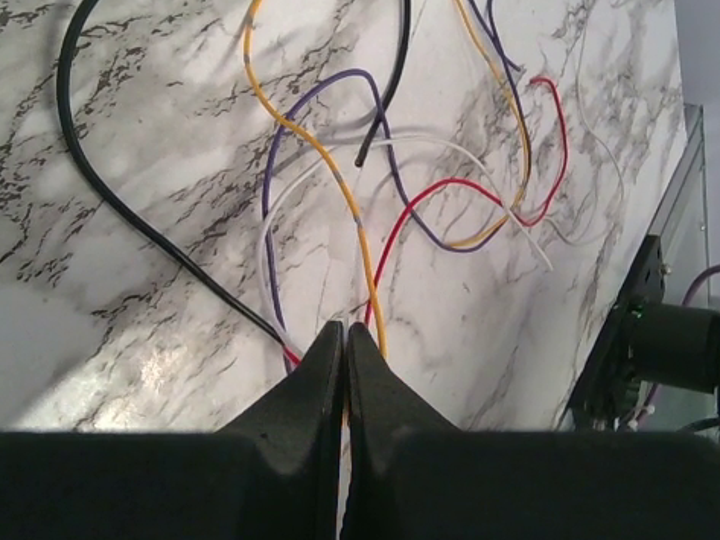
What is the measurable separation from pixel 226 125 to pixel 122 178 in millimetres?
36

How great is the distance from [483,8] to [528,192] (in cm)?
10.1

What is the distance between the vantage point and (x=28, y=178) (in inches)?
5.16

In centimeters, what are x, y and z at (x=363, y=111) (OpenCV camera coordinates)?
(0.1, -5.7, 21.5)

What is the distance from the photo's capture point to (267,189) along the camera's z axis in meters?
0.18

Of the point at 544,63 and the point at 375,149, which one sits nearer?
the point at 375,149

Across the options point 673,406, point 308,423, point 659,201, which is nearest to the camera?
point 308,423

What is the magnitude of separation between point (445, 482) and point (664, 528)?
0.01 m

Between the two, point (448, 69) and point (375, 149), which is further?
point (448, 69)

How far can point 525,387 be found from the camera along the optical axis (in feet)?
1.13

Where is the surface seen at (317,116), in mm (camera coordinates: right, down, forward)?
(-14, -51, 197)

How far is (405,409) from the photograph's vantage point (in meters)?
0.09

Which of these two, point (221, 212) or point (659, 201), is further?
point (659, 201)

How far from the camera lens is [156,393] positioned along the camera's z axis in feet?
0.53

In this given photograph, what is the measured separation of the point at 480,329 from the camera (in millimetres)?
297

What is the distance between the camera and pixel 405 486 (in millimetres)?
33

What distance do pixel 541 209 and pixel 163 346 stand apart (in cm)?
24.3

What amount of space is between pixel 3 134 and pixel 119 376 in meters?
0.06

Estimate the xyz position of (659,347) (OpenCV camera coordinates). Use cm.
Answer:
(21.9, 5.7, 43.6)

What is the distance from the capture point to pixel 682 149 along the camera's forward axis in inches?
22.81

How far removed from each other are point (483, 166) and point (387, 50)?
86 millimetres

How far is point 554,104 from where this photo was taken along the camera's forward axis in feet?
1.12

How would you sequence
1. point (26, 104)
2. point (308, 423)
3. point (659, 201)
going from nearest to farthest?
point (308, 423) → point (26, 104) → point (659, 201)
